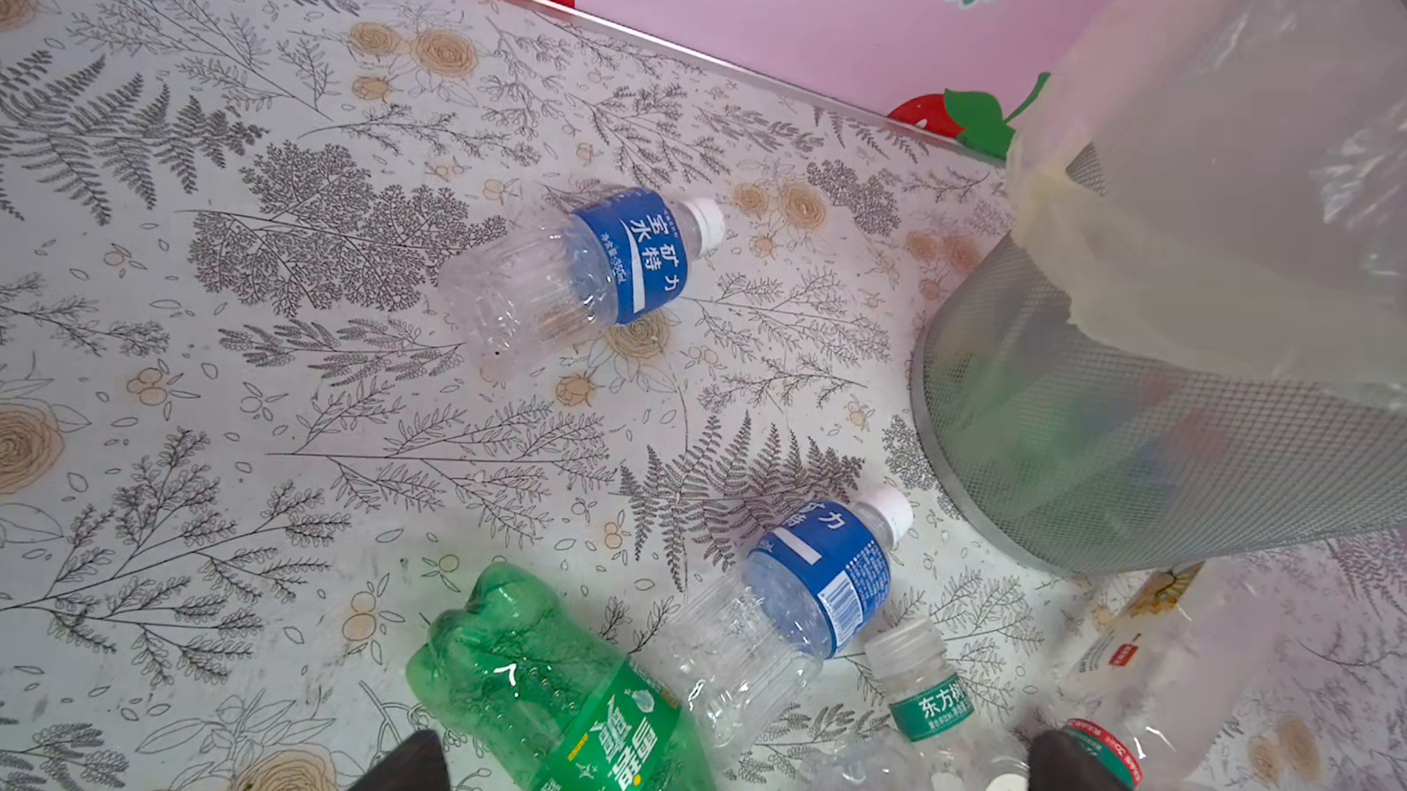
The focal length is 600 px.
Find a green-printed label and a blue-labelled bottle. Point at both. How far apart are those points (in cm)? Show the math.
Green-printed label: at (587, 786), depth ≈ 22.4 cm
Blue-labelled bottle: at (533, 293), depth ≈ 28.7 cm
Gap in the image plane ≈ 19.0 cm
Depth gap = 28.7 - 22.4 = 6.3 cm
Total distance = sqrt(gap in the image plane^2 + depth gap^2) = sqrt(19.0^2 + 6.3^2) = 20.0 cm
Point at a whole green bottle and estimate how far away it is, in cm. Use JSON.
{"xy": [515, 675], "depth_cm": 23.2}
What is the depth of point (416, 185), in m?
0.35
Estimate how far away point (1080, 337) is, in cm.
29.4
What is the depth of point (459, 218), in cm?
35.7
